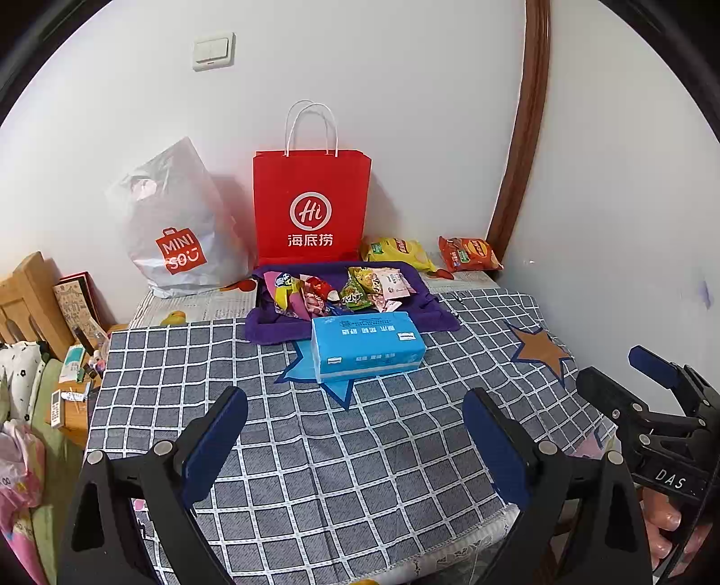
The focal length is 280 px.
What depth does the camera see the spot at (344, 138) at in cm? I'd say 53.0 cm.
What depth does the camera see the spot at (222, 473) at in cm? I'd say 25.6 cm.
What depth does the camera see the spot at (244, 218) at in cm? I'd say 58.9 cm.
What depth does the camera see the spot at (289, 328) at in cm? I'd say 42.5 cm.
What depth does the camera see the spot at (197, 340) at in cm? I'd say 41.4 cm.
What depth does the camera see the spot at (466, 276) at in cm? I'd say 70.3 cm.
distance from the spot at (289, 328) to the spot at (197, 340) in cm? I get 16.7 cm.
How far is the spot at (532, 371) to the spot at (222, 473) in cm? About 51.1 cm apart.
